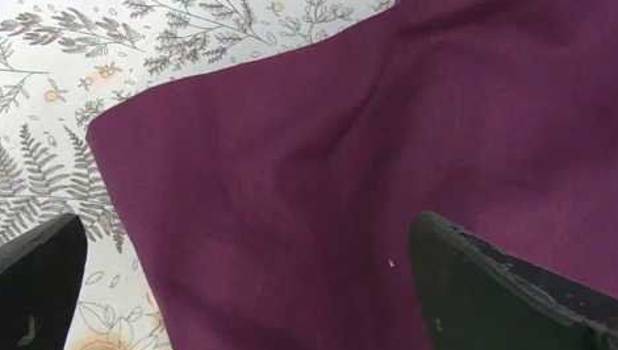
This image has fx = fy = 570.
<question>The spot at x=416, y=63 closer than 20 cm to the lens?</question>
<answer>nope</answer>
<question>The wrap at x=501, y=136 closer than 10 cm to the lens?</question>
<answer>nope</answer>
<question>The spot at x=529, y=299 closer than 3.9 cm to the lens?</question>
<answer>nope</answer>
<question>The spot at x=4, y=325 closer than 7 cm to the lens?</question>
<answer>nope</answer>
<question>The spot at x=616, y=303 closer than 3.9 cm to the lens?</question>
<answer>nope</answer>
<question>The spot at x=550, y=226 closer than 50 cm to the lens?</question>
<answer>yep</answer>
